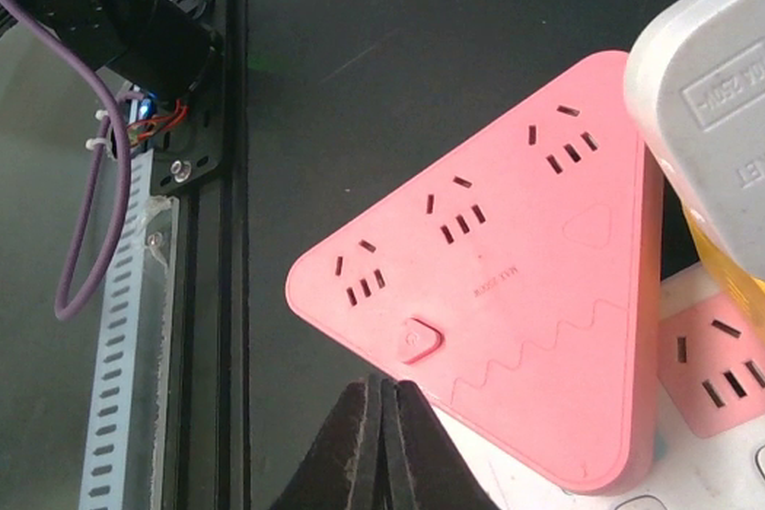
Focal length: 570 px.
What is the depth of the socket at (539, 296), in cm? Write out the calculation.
True size ≈ 11.1 cm
Endpoints: (443, 159), (651, 456)
Apparent size = √((651 − 443)² + (456 − 159)²) = 363 px
Depth = focal length × true size / apparent size = 570 × 11.1 / 363 = 17.4 cm
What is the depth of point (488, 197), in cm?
19.0
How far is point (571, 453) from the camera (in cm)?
14.8
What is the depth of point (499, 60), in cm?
28.4
